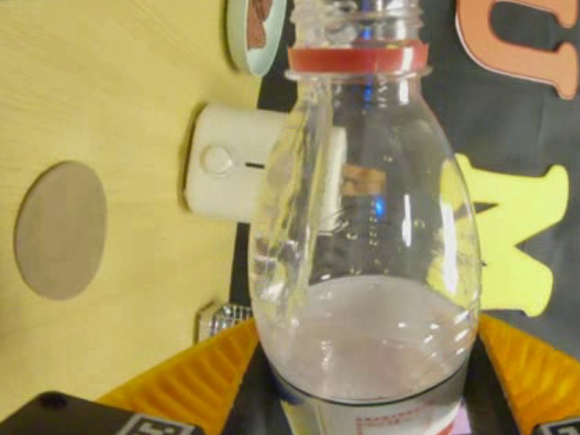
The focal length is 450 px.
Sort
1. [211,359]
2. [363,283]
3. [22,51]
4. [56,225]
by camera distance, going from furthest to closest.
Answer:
1. [56,225]
2. [22,51]
3. [211,359]
4. [363,283]

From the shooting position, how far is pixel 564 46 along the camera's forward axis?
754 mm

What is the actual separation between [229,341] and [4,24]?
0.195 meters

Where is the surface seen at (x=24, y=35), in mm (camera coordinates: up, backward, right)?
(97, -190, -145)

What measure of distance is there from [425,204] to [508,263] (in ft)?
2.686

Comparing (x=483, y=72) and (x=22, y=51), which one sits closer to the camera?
(x=22, y=51)

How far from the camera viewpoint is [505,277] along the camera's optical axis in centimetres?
81.0

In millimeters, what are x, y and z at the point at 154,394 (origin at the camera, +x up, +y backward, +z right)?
(-52, -103, -35)

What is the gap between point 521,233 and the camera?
797mm

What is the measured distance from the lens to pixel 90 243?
0.969 feet

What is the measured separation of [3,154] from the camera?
201mm

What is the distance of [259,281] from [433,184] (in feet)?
0.160

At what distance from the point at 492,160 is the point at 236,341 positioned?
780 millimetres

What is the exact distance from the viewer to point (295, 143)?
0.323 ft

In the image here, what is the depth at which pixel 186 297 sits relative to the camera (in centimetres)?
47.9

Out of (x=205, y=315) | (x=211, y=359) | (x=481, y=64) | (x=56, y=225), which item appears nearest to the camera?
(x=211, y=359)

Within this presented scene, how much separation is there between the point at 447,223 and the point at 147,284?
34.3 cm

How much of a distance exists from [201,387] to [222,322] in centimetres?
44.0

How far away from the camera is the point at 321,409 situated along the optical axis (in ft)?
0.363

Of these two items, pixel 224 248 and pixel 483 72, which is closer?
pixel 224 248

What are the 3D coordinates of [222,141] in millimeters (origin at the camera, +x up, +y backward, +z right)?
(80, -424, -66)

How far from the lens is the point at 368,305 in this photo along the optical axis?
0.098 meters

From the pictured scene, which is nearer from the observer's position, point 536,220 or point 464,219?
point 464,219
